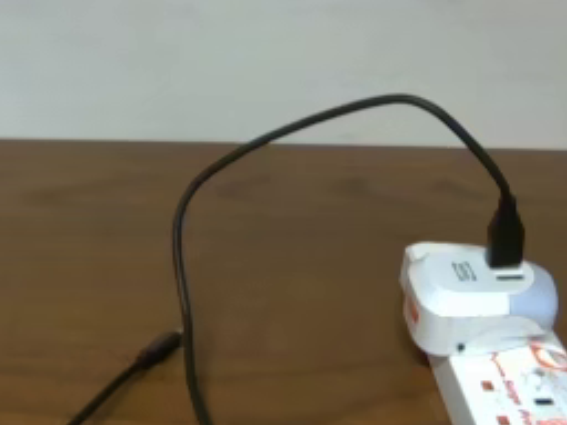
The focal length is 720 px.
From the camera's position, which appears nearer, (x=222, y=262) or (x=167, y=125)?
(x=222, y=262)

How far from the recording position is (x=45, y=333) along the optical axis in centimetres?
38.6

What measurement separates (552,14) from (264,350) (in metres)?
0.383

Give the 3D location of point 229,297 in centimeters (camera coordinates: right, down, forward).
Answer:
(-3.2, 5.0, 42.0)

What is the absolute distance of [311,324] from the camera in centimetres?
39.8

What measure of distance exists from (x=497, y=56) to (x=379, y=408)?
0.362m

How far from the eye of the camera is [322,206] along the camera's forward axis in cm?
52.3

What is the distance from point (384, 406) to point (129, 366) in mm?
130

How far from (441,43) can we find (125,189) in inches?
10.95

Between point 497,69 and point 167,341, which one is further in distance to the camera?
point 497,69

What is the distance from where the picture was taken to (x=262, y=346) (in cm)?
38.1

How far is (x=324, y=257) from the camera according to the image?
1.512 ft

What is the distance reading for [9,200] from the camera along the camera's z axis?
517 mm

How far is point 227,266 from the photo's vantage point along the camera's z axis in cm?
45.0

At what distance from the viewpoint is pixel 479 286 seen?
34.2 cm

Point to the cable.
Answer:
[184, 297]

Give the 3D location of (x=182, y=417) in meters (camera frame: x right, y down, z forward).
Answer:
(-0.048, 0.097, 0.333)

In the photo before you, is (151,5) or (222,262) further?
(151,5)
